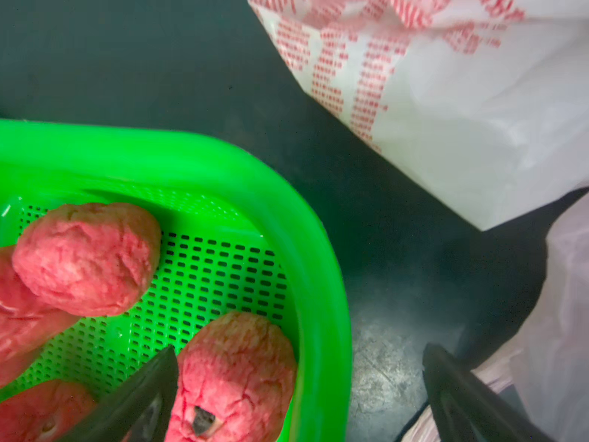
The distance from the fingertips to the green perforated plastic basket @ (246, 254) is 9.3 centimeters.
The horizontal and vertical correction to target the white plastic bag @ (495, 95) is 7.9 centimeters to the right and 8.6 centimeters up.
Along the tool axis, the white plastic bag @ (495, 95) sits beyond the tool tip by 4.6 centimeters.
